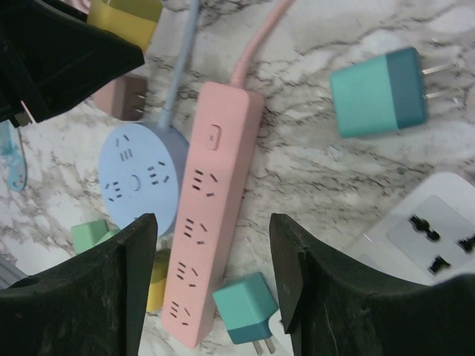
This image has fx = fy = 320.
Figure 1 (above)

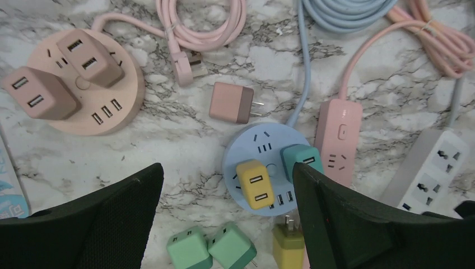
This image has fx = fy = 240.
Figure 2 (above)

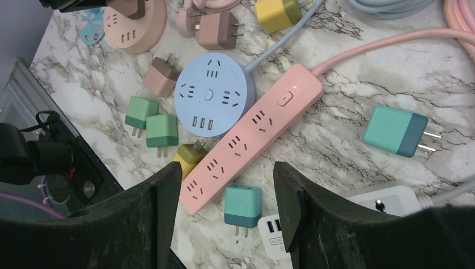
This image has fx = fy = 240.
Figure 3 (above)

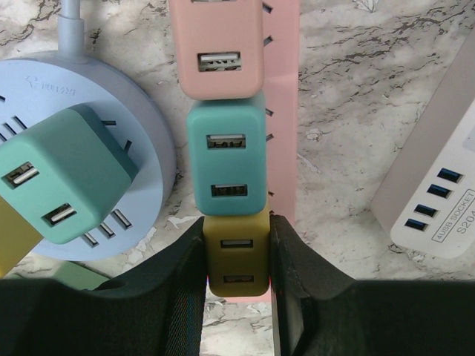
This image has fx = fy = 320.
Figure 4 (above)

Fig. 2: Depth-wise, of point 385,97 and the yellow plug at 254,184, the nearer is the yellow plug at 254,184.
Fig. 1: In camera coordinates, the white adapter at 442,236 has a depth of 16.5 centimetres.
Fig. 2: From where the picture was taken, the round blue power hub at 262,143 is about 27.4 centimetres away.
